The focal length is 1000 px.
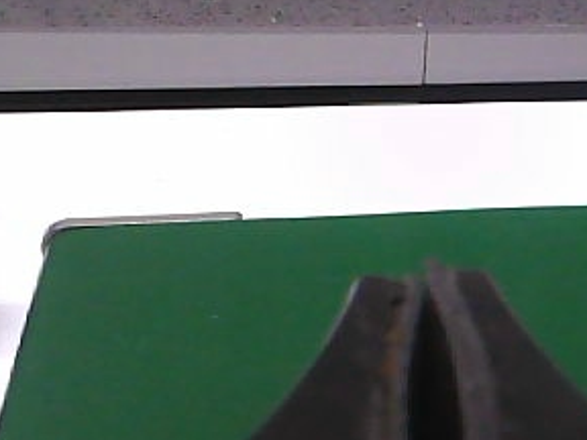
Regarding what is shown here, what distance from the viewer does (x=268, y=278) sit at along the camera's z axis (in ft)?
1.330

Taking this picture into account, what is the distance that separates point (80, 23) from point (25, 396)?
27.5cm

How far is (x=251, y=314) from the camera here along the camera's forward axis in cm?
39.1

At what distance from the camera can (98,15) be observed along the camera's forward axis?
0.576 metres

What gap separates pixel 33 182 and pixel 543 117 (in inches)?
11.62

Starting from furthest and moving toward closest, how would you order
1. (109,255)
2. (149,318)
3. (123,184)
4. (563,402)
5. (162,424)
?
(123,184)
(109,255)
(149,318)
(162,424)
(563,402)

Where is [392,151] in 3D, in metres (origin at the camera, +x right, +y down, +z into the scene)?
(0.057, -0.039, 0.577)

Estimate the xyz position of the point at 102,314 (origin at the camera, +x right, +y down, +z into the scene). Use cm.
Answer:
(-7.0, 3.4, 39.4)

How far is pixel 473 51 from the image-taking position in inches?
23.37

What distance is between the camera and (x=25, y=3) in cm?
57.1

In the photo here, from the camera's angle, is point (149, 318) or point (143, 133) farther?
point (143, 133)

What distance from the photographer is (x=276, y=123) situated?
601mm

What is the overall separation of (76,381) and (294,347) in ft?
0.249

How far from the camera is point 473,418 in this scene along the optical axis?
0.080 m

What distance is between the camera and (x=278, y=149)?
0.582 m

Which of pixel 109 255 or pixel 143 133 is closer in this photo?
pixel 109 255

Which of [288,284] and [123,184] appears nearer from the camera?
[288,284]

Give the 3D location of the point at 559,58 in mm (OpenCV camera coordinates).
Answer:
(162, -98, 595)

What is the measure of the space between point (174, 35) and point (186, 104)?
4.8cm

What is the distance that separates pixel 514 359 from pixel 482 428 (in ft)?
0.042

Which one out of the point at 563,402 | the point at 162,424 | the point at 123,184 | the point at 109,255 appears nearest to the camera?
the point at 563,402

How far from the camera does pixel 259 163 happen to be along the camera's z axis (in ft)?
1.874

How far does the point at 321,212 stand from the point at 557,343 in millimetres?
192
